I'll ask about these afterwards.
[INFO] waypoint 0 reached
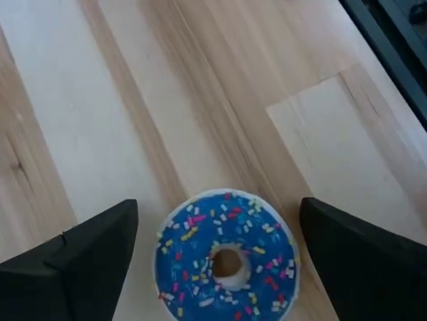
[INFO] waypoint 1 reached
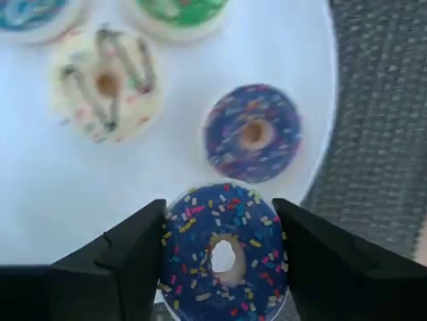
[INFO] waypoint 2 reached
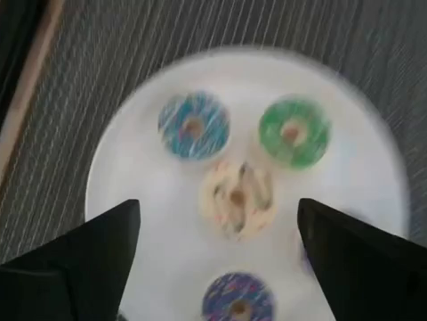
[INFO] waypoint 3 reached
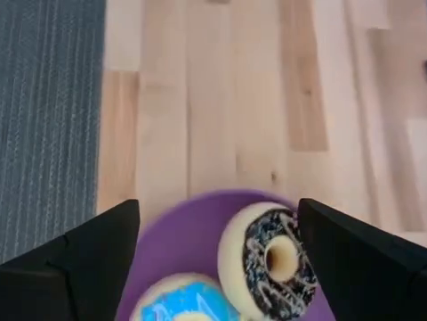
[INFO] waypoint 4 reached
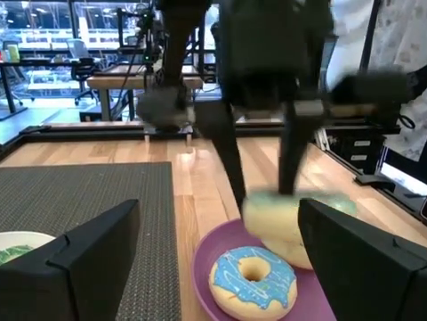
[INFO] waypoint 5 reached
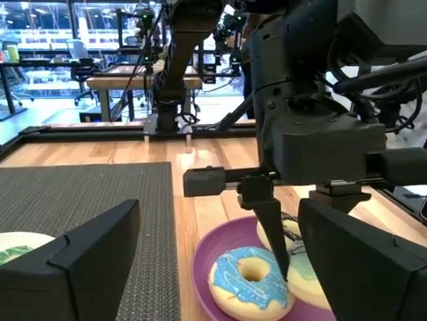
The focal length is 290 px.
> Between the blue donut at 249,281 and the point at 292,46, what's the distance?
216 millimetres
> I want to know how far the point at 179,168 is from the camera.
573 millimetres
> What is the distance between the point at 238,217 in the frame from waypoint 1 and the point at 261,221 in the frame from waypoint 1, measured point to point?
7 millimetres
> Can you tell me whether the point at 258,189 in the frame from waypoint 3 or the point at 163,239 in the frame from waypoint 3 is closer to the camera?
the point at 163,239 in the frame from waypoint 3
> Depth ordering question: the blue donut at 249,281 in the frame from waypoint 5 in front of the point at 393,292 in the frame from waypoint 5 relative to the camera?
no
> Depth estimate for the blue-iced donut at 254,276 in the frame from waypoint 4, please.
286 millimetres
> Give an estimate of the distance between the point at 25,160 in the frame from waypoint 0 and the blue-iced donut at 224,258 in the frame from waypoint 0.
69 millimetres
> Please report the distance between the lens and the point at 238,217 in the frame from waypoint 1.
84 millimetres
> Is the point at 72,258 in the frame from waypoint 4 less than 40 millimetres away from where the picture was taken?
no
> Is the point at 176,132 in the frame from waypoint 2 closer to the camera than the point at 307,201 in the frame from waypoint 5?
no
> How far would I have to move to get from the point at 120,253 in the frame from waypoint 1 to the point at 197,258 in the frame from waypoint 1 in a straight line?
25 millimetres
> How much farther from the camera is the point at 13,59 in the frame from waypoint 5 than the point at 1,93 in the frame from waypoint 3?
3437 millimetres
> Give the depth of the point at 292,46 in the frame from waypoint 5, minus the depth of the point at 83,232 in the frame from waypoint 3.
125 millimetres
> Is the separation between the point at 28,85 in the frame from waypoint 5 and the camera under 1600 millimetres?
no
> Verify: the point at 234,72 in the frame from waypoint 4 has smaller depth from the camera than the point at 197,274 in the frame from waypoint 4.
yes
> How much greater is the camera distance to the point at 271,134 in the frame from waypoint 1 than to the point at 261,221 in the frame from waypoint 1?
48 millimetres
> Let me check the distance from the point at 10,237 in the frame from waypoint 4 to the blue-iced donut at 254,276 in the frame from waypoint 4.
282 millimetres
